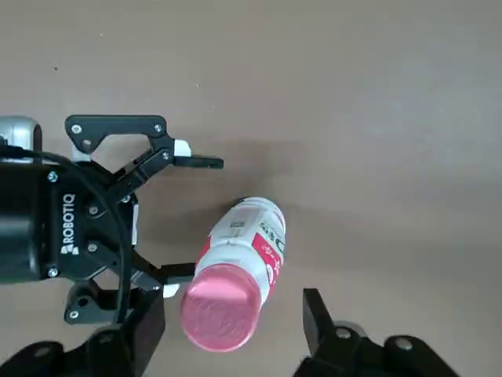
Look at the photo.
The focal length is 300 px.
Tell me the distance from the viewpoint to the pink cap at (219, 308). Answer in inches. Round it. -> Close to 6 in.
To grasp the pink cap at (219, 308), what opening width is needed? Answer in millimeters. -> Approximately 39 mm.
